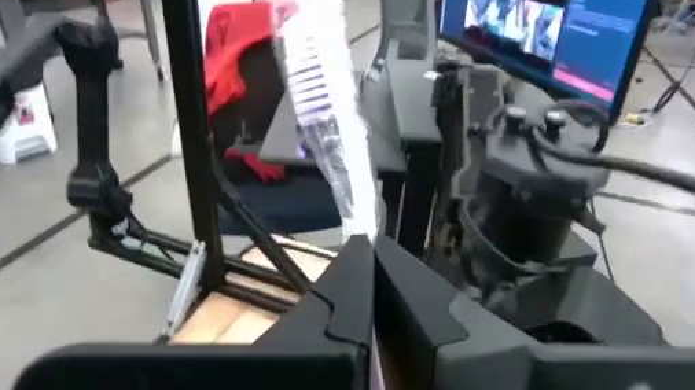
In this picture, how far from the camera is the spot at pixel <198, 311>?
73.0 cm
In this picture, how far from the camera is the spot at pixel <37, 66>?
54.4 cm
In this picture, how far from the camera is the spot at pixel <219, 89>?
149.5 cm
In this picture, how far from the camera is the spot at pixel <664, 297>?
209.9 cm
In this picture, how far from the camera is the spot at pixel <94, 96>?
68.3 cm
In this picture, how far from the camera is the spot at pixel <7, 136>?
247.4 cm
